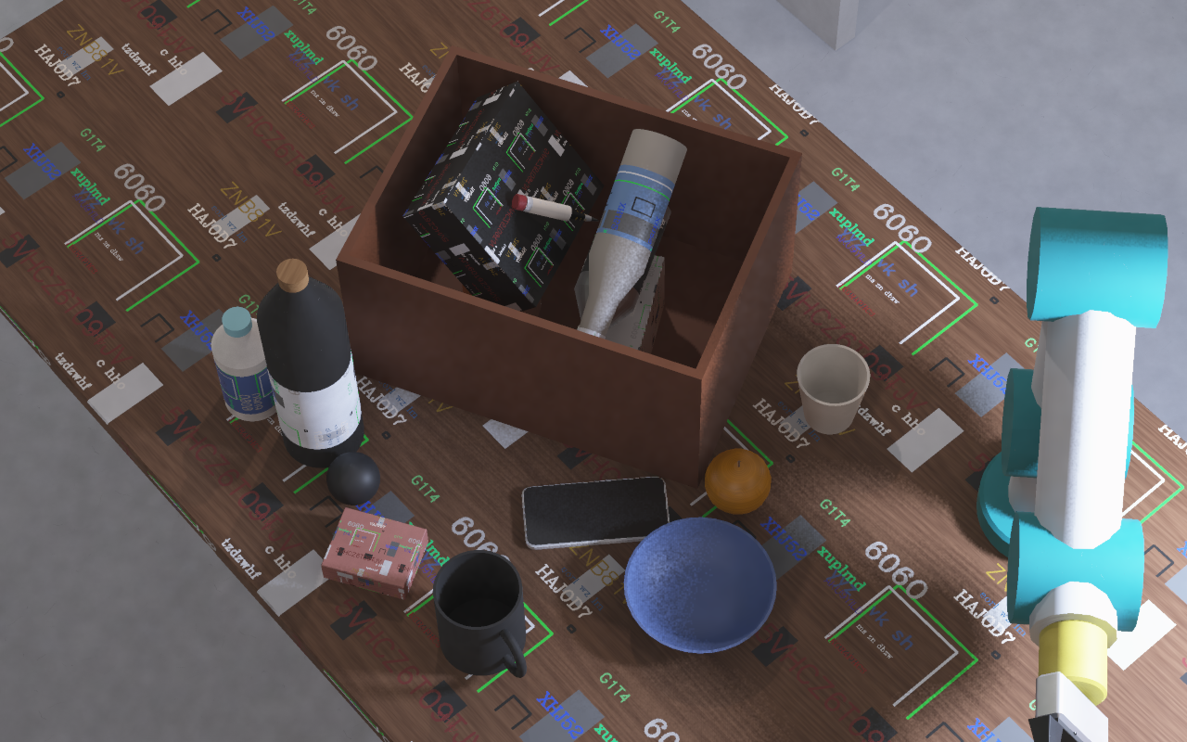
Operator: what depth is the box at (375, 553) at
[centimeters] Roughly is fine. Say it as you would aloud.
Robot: Two hundred seventy-seven centimetres
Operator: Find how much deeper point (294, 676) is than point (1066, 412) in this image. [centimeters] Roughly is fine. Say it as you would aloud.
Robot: One hundred sixteen centimetres
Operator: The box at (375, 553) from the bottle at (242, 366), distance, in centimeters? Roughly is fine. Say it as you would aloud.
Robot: Twenty-four centimetres
